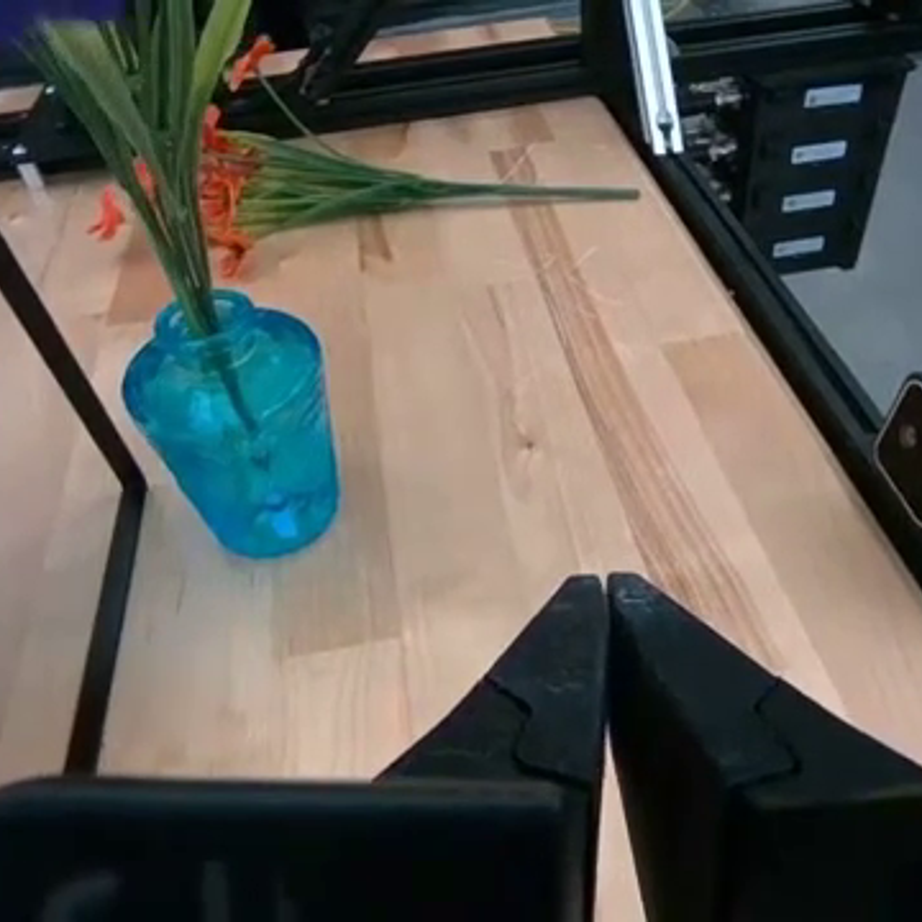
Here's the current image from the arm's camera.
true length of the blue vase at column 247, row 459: 11cm.
